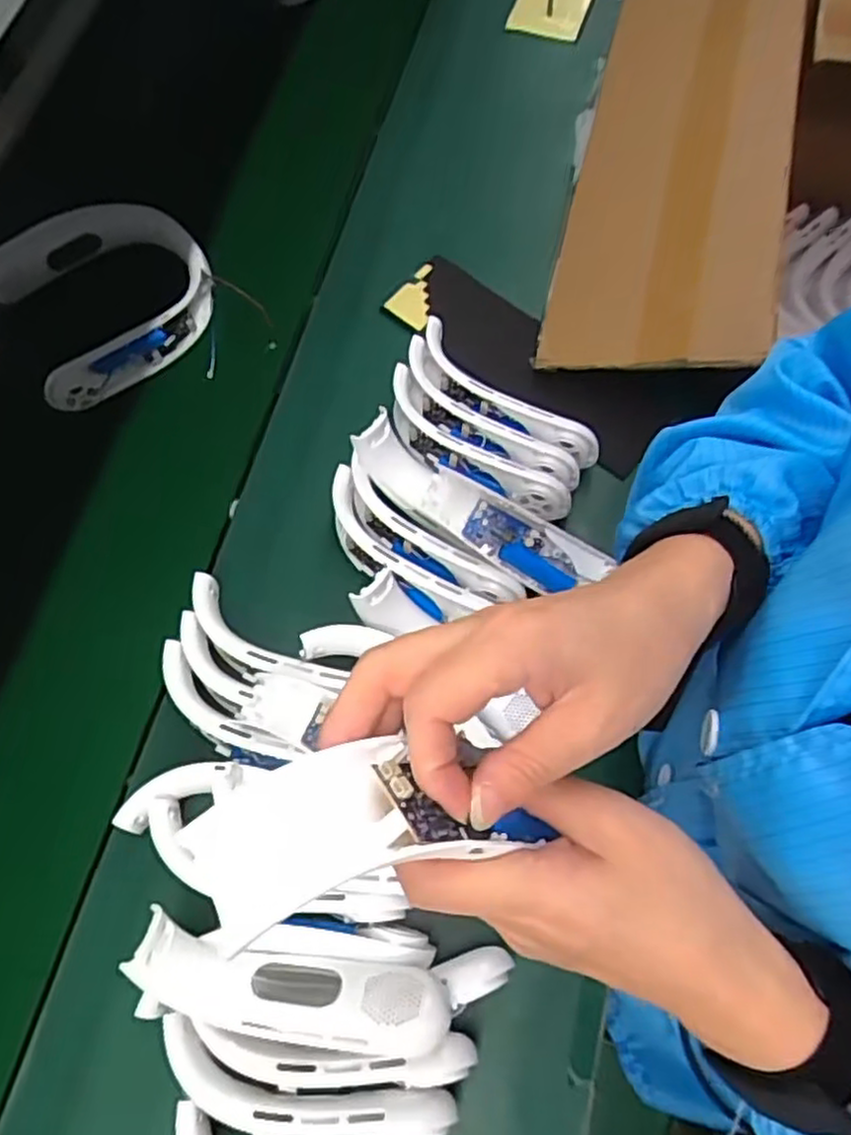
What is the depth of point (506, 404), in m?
0.634
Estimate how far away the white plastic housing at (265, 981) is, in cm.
45.7
